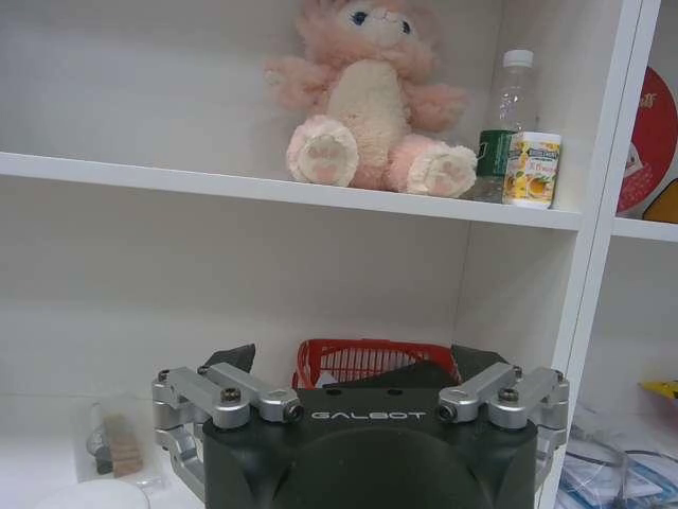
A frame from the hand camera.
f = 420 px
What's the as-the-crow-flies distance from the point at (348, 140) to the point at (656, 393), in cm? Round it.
It comes to 76 cm.
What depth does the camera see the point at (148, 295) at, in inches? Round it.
Roughly 24 in.
